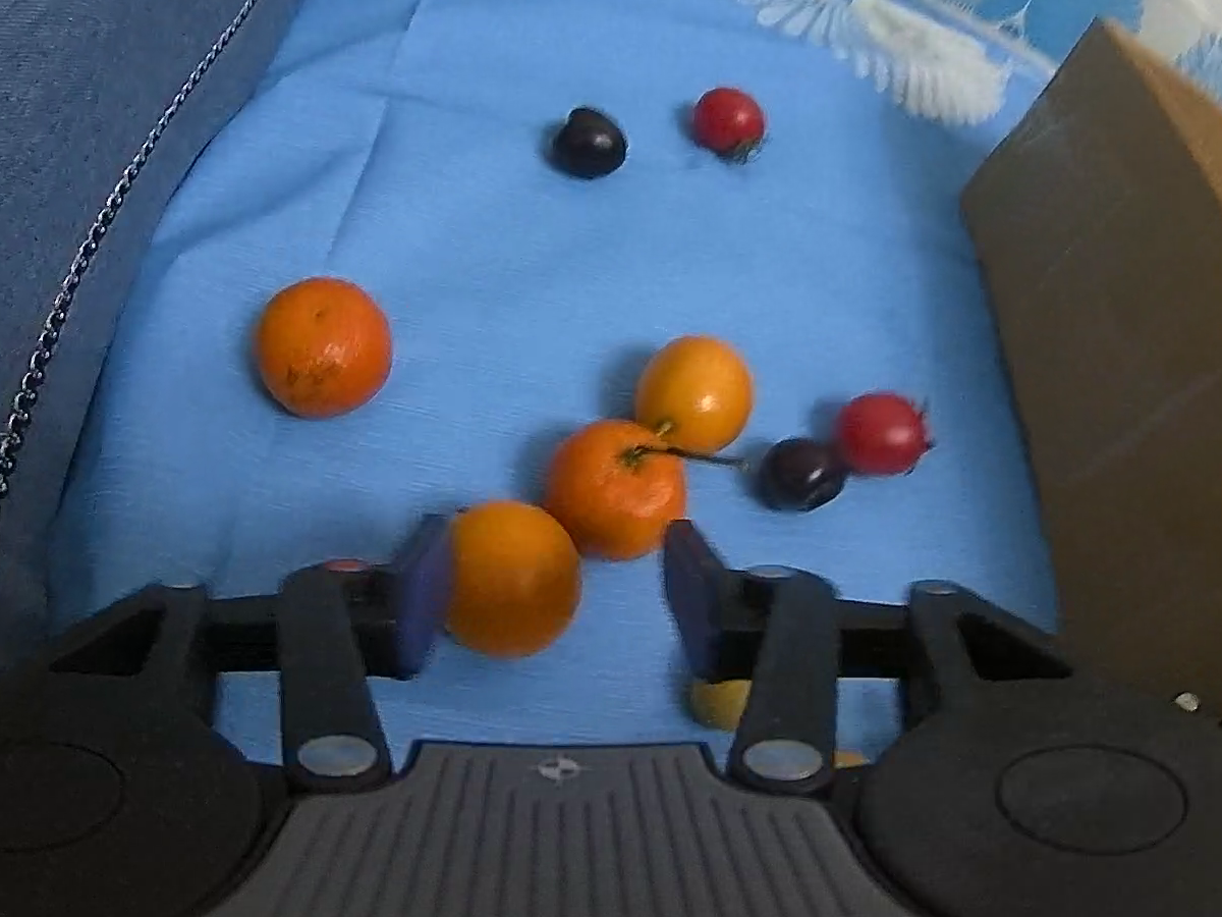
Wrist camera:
For the orange at pixel [322, 331] versus the dark fruit at pixel [588, 148], the bigger one in real life is the orange.
Sliding the orange at pixel [322, 331] over to the dark fruit at pixel [588, 148] would move it in the image in this vertical direction: up.
Horizontal move in the image needed to bring the brown cardboard box at pixel [1205, 355] to the orange at pixel [322, 331]: left.
To reach the brown cardboard box at pixel [1205, 355], the dark fruit at pixel [588, 148] would have to move horizontally in the image, toward the right.
Distance to the camera of the orange at pixel [322, 331], compared with the dark fruit at pixel [588, 148]: closer.
